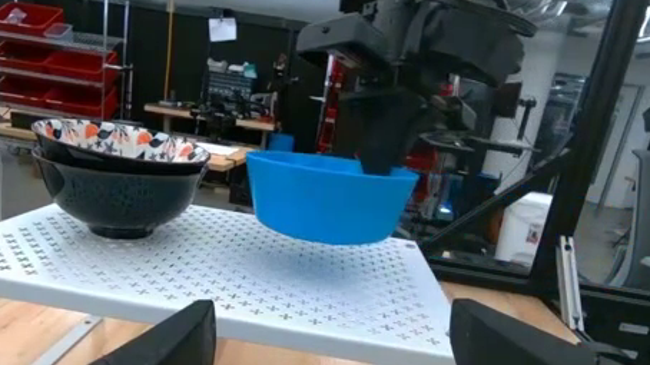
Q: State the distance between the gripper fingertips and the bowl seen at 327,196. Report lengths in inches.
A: Approx. 7.0 inches
